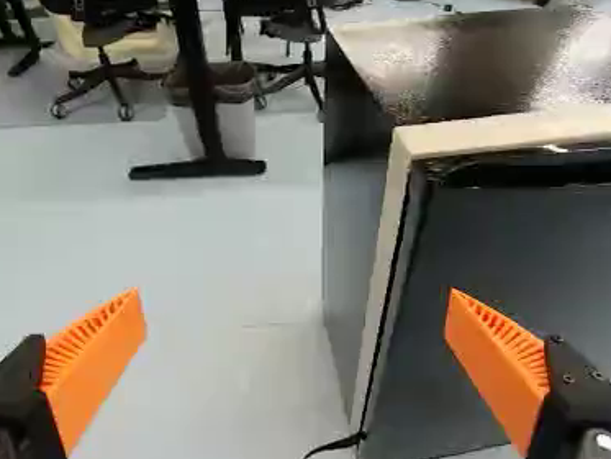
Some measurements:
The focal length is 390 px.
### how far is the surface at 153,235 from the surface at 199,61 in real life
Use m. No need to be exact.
0.6 m.

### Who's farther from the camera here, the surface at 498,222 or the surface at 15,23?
The surface at 15,23.

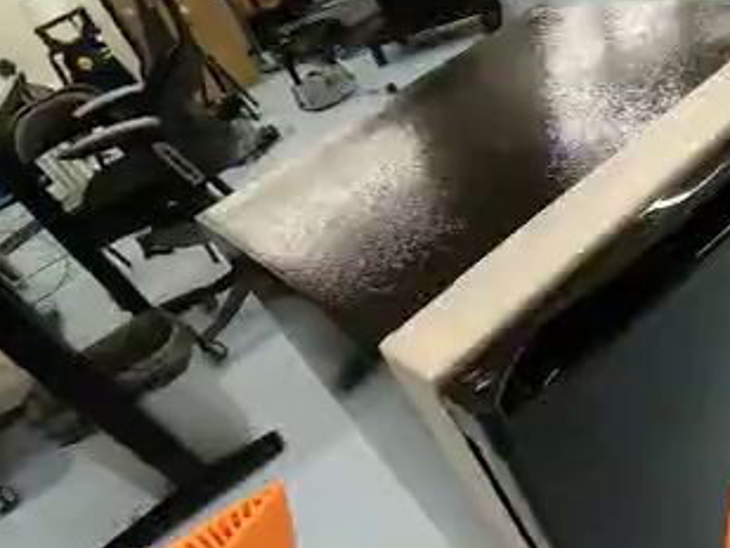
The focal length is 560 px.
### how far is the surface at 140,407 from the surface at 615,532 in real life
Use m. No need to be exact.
1.2 m.

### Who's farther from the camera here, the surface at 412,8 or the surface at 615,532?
The surface at 412,8.

